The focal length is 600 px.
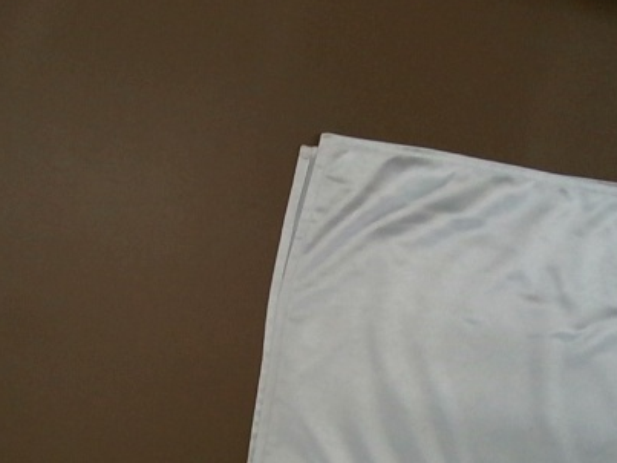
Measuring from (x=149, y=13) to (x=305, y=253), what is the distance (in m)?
0.286

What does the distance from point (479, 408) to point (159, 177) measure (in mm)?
390

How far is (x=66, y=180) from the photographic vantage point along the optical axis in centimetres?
58.9

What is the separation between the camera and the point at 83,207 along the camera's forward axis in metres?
0.587

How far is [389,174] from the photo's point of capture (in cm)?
59.0

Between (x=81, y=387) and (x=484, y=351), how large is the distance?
40.3 cm

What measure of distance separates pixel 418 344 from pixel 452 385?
0.172 feet

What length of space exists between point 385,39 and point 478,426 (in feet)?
1.280

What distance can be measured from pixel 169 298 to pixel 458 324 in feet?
0.940

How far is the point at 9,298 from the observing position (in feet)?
1.907

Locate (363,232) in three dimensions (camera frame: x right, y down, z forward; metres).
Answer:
(0.053, 0.002, 0.587)

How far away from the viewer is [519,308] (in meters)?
0.587

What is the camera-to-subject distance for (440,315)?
1.921 ft

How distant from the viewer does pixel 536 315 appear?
586 millimetres

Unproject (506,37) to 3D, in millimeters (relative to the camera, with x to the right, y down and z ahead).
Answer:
(190, -186, 600)

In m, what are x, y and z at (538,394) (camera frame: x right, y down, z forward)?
(0.224, 0.160, 0.583)

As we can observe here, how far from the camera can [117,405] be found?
1.892 ft

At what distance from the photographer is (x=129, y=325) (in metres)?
0.581
